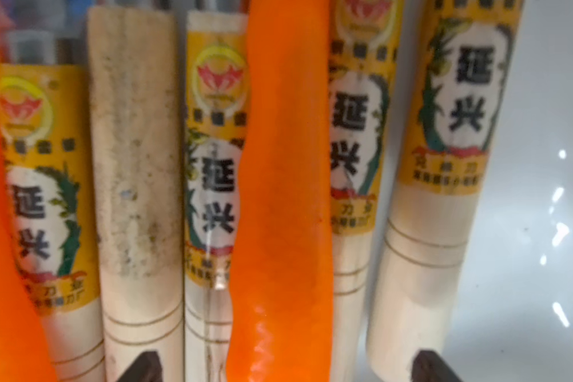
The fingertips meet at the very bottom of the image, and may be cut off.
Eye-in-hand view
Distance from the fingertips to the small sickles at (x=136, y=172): 0.059 m.
